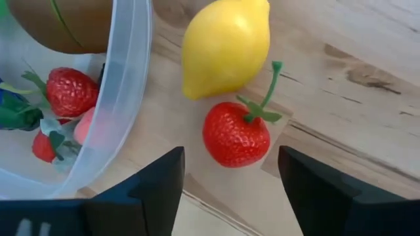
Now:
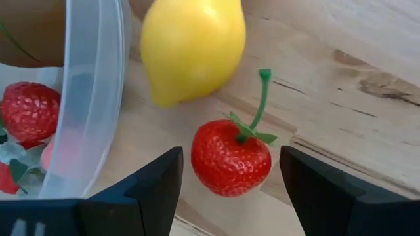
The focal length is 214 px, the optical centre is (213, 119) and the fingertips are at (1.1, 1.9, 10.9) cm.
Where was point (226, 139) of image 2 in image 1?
[235, 117]
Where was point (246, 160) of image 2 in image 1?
[250, 136]
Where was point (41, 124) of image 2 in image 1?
[77, 102]
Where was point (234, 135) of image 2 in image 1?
[243, 115]
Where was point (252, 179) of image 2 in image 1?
[253, 153]
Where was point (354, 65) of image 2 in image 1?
[342, 58]
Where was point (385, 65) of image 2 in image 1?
[369, 59]
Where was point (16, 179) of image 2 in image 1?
[54, 148]
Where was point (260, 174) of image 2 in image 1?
[260, 149]
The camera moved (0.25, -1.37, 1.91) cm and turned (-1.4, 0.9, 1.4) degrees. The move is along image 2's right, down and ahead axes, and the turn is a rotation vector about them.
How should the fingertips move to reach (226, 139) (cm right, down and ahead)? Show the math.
In image 1: (235, 117)
Lens distortion: small
Without the rotation = (235, 117) rotated by (1.4, -0.9, -1.4) degrees = (232, 111)
Shift in y = 111 - 139 = -28 px
Pixels from centre = 111 - 119 = -8 px
Depth = (focal length · move down - pixels from centre · move ahead) / shift = (214 · (-1.37) - (-8) · 1.91) / (-28) = (-293.18 - (-15.28)) / (-28) = -277.9 / (-28) = 9.9 cm
Right of the camera = (x - centre x) · depth / focal length = (226 - 213) · 9.9 / 214 = 0.6 cm
Down from the camera = (y - centre y) · depth / focal length = (139 - 119) · 9.9 / 214 = 0.9 cm
From the fingertips = (right, down, depth) - fingertips = (0.6, 0.9, 9.9) - (1.1, 1.9, 10.9) = (-0.5, -1.0, -1.0) cm
If I closed now, would that point be between the fingertips? maybe
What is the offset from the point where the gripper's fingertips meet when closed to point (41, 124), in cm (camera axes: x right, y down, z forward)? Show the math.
In image 1: (77, 102)
Lens distortion: small
Without the rotation = (77, 102) rotated by (1.4, -0.9, -1.4) degrees = (71, 100)
Shift in x = 71 - 41 = 30 px
Pixels from centre = 71 - 213 = -142 px
Depth = (focal length · move right - pixels from centre · move ahead) / shift = (214 · 0.25 - (-142) · 1.91) / 30 = (53.5 - (-271.22)) / 30 = 324.72 / 30 = 10.8 cm
Right of the camera = (x - centre x) · depth / focal length = (41 - 213) · 10.8 / 214 = -8.7 cm
Down from the camera = (y - centre y) · depth / focal length = (124 - 119) · 10.8 / 214 = 0.3 cm
From the fingertips = (right, down, depth) - fingertips = (-8.7, 0.3, 10.8) - (1.1, 1.9, 10.9) = (-9.8, -1.6, -0.1) cm
If I closed now, would that point be between the fingertips? no
